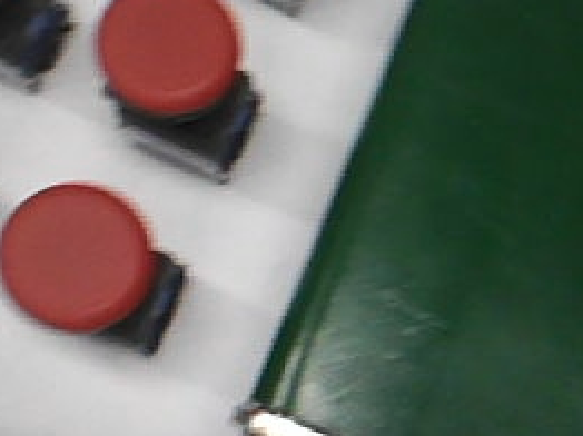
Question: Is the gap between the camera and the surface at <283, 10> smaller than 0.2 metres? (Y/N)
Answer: N

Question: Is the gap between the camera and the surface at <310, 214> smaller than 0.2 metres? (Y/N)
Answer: N

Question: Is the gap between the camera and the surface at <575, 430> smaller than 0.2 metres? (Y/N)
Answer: N

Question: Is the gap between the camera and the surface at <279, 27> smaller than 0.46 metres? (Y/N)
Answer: Y

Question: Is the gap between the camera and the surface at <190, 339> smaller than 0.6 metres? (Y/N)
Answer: Y

